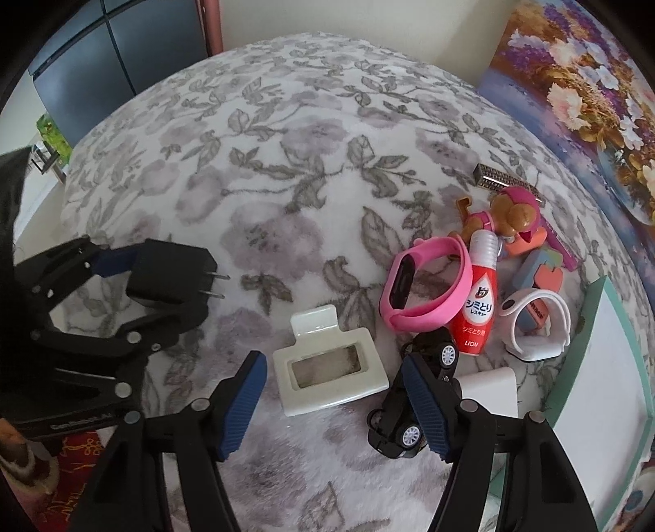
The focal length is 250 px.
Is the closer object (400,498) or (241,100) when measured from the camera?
(400,498)

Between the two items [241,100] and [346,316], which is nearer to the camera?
[346,316]

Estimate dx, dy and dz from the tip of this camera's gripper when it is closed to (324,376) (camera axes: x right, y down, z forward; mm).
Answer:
(-5, 14, 9)

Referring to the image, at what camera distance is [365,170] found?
7.68 inches

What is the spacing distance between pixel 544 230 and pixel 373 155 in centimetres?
17.2

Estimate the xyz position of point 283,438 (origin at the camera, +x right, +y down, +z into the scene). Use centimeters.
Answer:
(-2.8, 8.6, 12.5)

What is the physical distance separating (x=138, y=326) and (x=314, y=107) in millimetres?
275

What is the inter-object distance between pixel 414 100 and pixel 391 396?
1.139 feet

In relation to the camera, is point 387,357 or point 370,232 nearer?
point 387,357

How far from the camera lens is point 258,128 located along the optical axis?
217 mm

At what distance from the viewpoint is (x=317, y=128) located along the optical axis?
21.6 cm

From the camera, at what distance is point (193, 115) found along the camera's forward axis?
0.777 ft

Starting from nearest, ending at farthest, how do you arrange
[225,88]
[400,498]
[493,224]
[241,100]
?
[400,498] < [493,224] < [241,100] < [225,88]

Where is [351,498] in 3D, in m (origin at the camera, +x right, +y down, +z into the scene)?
(0.012, 0.126, 0.111)

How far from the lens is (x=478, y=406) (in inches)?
2.73

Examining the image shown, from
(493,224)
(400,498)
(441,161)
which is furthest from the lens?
(441,161)

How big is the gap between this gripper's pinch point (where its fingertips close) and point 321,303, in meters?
0.037

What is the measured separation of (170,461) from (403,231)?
231 mm

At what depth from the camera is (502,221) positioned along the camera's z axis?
13.5 cm

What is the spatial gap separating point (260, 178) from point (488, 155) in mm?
250

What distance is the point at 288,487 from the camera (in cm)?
11.3

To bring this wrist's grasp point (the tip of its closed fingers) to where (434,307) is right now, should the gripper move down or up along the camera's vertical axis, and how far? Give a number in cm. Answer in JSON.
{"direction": "up", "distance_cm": 2.7}

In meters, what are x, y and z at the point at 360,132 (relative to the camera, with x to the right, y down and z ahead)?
(0.029, -0.155, 0.216)

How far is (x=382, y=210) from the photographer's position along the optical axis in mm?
181

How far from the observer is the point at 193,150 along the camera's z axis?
0.207 m

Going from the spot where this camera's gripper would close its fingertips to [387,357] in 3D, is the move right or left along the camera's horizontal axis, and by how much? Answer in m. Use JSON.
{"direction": "right", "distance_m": 0.032}

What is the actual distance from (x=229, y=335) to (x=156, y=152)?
249mm
